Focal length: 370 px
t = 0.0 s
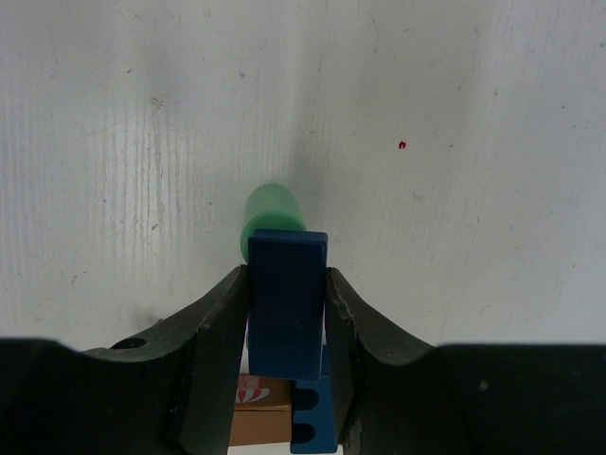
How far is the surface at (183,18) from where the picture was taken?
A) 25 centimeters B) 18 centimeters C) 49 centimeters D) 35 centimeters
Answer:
B
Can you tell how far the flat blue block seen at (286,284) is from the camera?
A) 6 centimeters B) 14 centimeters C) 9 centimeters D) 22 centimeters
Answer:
B
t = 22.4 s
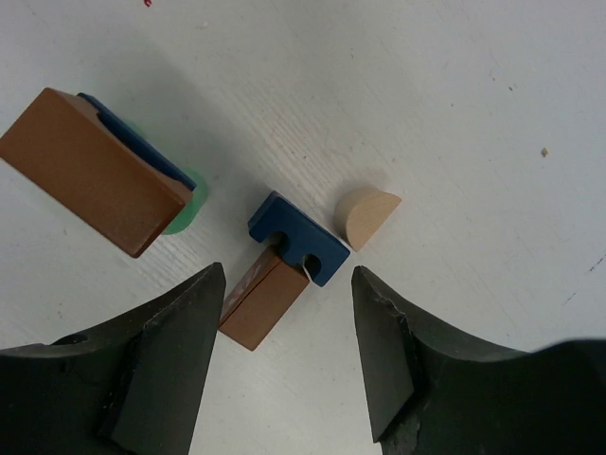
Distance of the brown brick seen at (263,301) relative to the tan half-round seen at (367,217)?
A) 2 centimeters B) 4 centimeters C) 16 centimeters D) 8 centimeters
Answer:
D
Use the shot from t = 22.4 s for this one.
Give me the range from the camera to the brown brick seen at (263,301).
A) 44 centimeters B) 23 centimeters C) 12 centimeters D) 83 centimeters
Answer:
B
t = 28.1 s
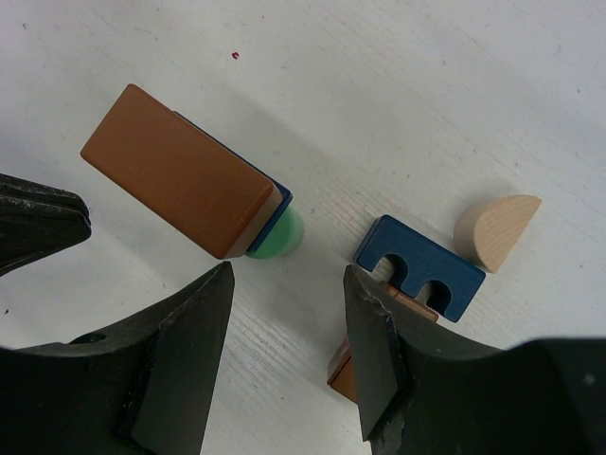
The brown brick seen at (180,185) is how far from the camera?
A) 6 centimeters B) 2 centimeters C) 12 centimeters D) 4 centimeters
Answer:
C
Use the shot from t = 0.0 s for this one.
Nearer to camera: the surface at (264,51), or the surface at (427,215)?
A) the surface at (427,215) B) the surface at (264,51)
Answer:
B
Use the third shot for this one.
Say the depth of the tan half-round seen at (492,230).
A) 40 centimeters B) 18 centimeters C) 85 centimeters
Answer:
B
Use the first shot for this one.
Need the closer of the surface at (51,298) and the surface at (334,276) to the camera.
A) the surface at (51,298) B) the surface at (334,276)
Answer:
B
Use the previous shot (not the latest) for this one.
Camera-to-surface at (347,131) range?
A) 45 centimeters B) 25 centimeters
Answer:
B
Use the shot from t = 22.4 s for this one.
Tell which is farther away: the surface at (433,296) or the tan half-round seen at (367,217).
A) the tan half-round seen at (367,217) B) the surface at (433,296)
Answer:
B
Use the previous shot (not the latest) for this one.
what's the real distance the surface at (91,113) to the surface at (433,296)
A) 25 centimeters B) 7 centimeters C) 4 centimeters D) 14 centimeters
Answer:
A
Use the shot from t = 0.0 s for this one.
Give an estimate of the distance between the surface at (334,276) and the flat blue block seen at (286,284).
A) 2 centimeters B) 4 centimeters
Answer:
A
